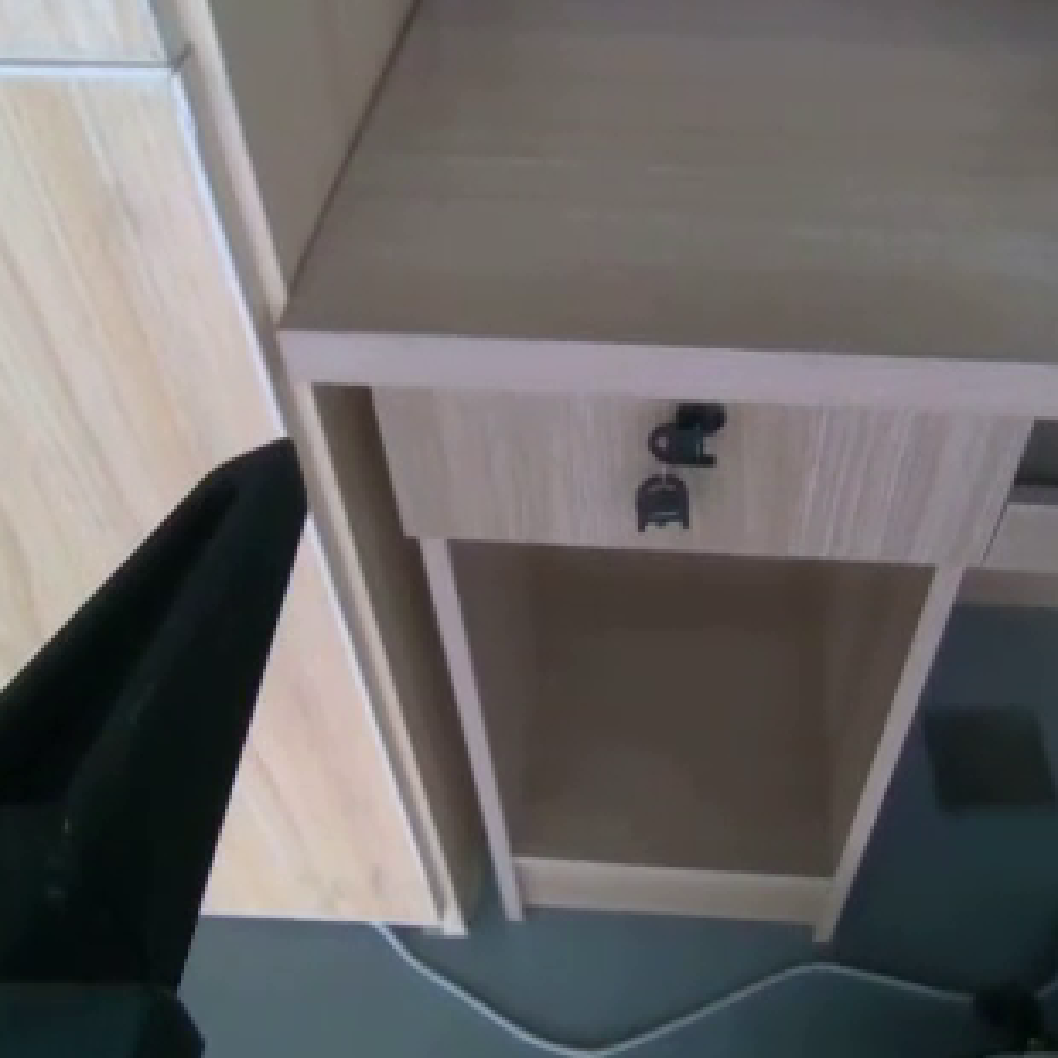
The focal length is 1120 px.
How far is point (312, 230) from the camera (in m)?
0.501
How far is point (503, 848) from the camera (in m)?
0.888
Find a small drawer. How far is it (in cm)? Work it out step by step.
Position in the image: (837, 482)
Edge pixels: (391, 463), (1004, 491)
Size in the image = √((1004 − 391)² + (491 − 463)²) = 614 px
Physical size ≈ 29.0 cm
Depth = focal length × physical size / size in the image = 1120 × 29.0 / 614 = 52.9 cm
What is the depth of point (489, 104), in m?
0.575
